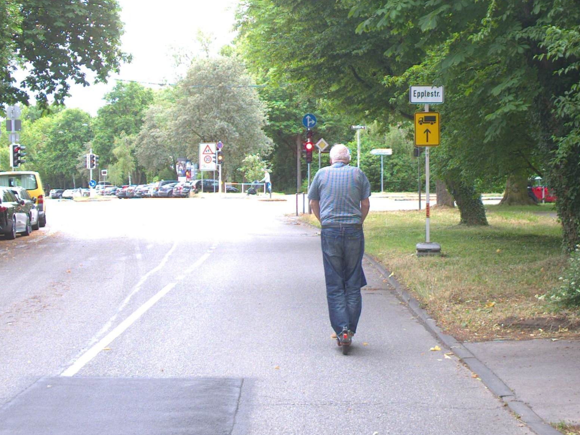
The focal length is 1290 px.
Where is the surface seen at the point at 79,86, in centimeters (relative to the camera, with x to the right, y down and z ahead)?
(-593, -366, 3627)

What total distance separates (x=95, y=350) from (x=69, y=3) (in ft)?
75.6

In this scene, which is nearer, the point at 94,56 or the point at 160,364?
the point at 160,364

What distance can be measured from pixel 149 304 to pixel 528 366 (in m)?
6.47

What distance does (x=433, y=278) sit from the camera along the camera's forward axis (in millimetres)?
17969

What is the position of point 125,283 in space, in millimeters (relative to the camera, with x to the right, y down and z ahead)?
(-2462, 976, 19274)

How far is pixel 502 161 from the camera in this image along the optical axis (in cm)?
2363

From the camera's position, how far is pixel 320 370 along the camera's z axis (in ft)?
35.5

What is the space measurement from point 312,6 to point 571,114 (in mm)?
14603

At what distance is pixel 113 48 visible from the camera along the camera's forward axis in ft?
116

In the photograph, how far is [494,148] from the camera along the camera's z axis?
24290 mm

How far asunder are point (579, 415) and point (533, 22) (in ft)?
31.8

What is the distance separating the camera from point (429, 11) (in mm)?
17725

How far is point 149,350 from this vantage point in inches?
471

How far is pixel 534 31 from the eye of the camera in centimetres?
1758

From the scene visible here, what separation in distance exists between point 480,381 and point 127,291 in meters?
8.63

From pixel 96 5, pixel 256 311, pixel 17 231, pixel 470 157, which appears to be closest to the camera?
pixel 256 311

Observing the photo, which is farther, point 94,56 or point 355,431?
point 94,56

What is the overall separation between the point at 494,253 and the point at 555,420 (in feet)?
48.5

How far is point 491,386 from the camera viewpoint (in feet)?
32.9

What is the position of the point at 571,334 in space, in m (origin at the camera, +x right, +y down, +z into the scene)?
(2.69, 1.11, 12.35)

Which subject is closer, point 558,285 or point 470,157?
point 558,285

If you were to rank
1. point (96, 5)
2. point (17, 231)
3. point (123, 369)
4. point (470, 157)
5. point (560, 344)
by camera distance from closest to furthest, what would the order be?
point (123, 369), point (560, 344), point (470, 157), point (96, 5), point (17, 231)
